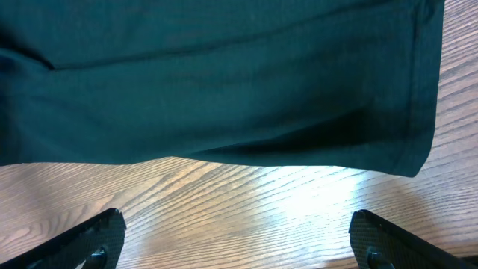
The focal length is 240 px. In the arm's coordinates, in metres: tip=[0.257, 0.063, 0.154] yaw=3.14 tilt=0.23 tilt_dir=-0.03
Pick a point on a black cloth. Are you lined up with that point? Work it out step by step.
Black cloth: pixel (281, 82)
Where the gripper would land: (276, 102)
Gap right in the picture ≈ 0.003 m
Gap up in the picture ≈ 0.021 m
Picture right, in the arm's axes = (cos(yaw), sin(yaw)) = (cos(3.14), sin(3.14)) = (-1.000, 0.002)
Picture up, in the arm's axes = (-sin(yaw), cos(yaw)) = (-0.002, -1.000)
Move = gap right * picture right + gap up * picture up = 0.003 * (-1.000, 0.002) + 0.021 * (-0.002, -1.000) = (-0.003, -0.021) m
New position = tip + move = (0.257, 0.063) + (-0.003, -0.021) = (0.254, 0.042) m
Distance to move = sqrt((-0.003)^2 + (-0.021)^2) = 0.021 m
Lined up (within 0.02 m)? 0.021 >= 0.02, so no
